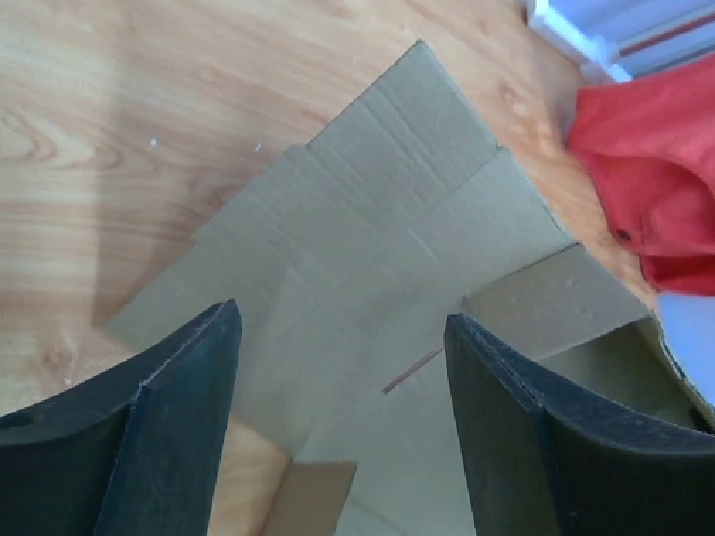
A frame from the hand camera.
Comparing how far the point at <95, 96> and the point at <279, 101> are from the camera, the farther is the point at <279, 101>.
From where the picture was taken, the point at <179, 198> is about 272 millimetres away.
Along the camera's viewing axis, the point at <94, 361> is 230 millimetres out.
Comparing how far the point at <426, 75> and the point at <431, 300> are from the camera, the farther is the point at <431, 300>.
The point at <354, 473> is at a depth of 275 millimetres.
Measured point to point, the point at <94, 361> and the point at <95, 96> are 121 millimetres apart.
